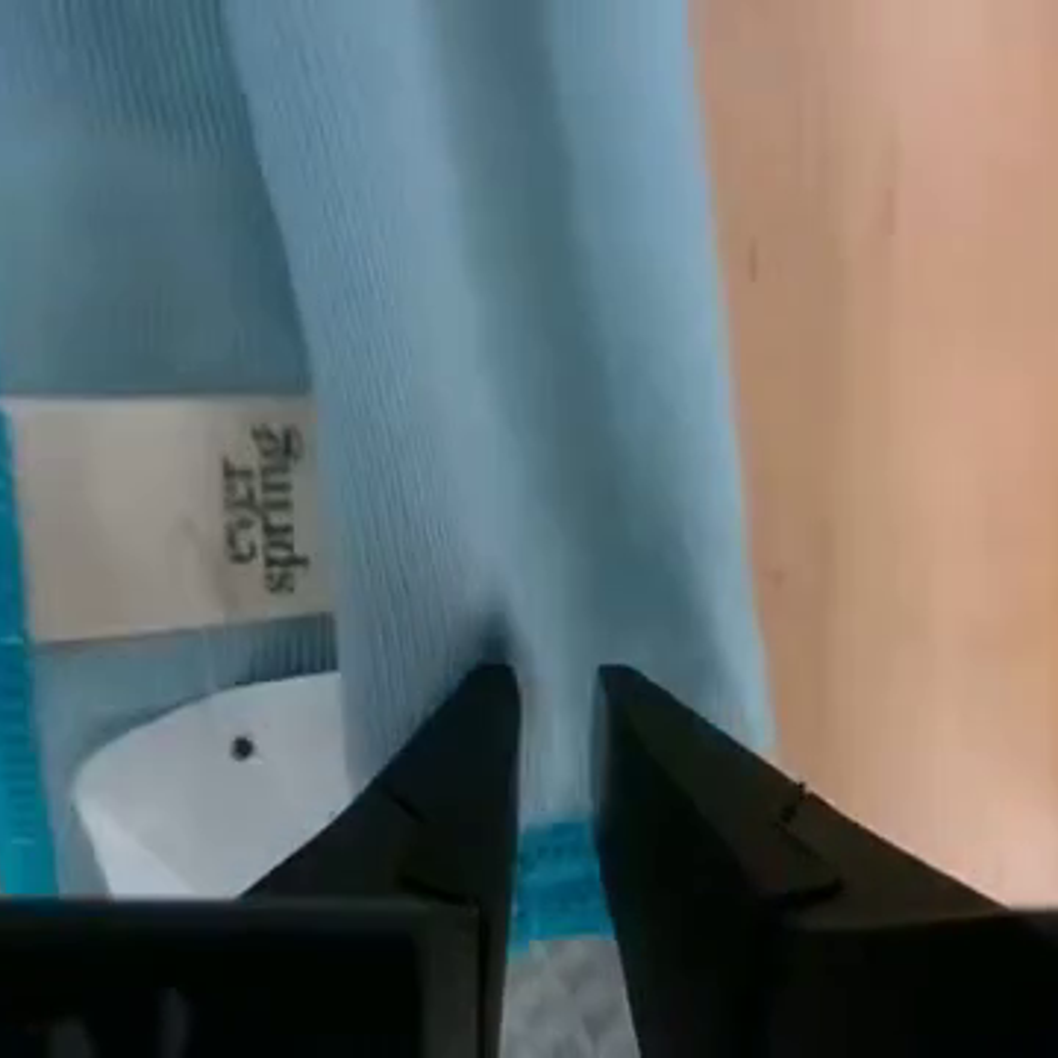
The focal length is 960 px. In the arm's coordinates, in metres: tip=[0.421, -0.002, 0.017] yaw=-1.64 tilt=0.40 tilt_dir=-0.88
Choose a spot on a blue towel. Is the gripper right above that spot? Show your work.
Blue towel: pixel (504, 601)
Spot straight below the gripper: (496, 666)
Error right in the picture ≈ -0.004 m
Error up in the picture ≈ 0.012 m
Picture right, in the arm's axes = (cos(yaw), sin(yaw)) = (cos(-1.64), sin(-1.64)) = (-0.069, -0.998)
Picture up, in the arm's axes = (-sin(yaw), cos(yaw)) = (0.998, -0.069)
Move = error right × picture right + error up × picture up = -0.004 × (-0.069, -0.998) + 0.012 × (0.998, -0.069) = (0.012, 0.003) m
Target = tip + move = (0.421, -0.002) + (0.012, 0.003) = (0.433, 0.001) m
Length of the move = √(0.012² + 0.003²) = 0.012 m
Lined up (within 0.02 m)? 0.012 < 0.02, so yes
